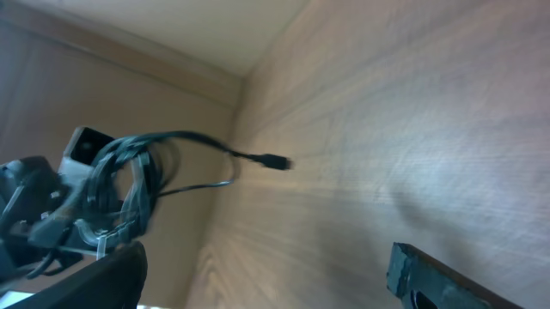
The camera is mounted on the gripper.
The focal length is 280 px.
**How far away does the point at 475,202 sit from the point where this was shot?**
171 mm

**Say whether the point at 266,293 is located less than 220 mm from the camera that shot this.**
no

**Okay, the point at 499,39 versus the point at 504,199: which one's closer to the camera?**
the point at 504,199

**please estimate depth for the point at 366,287**
231 mm

**Is it the case that the point at 443,187 is closer to the camera than the point at 199,179?**
yes

